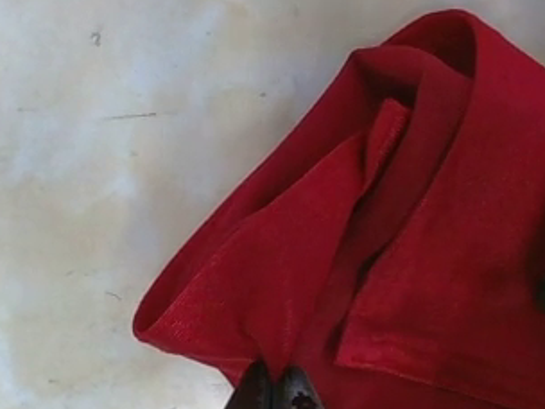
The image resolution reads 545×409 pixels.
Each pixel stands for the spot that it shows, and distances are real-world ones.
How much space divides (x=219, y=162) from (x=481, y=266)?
58mm

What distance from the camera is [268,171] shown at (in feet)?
0.496

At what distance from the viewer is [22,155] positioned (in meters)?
0.153

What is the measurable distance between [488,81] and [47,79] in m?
0.084

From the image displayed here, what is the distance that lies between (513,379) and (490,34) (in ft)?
0.240

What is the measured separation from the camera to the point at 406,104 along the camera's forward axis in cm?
14.9

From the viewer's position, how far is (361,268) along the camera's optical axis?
153 mm

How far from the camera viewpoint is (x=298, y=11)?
0.156 metres

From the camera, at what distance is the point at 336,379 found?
0.159 metres

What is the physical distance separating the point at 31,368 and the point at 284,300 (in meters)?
0.059

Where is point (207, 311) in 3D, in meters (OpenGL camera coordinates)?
(-0.012, -0.020, -0.141)

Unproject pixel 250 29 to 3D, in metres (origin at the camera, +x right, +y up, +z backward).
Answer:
(-0.004, 0.034, -0.155)

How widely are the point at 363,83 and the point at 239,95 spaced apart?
25mm

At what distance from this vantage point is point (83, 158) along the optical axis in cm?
15.5

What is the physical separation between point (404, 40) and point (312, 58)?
0.060ft

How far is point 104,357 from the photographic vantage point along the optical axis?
16.3 centimetres

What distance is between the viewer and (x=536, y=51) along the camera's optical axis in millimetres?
164

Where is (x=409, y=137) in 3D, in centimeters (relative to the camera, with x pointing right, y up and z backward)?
(2.6, 1.2, -14.8)
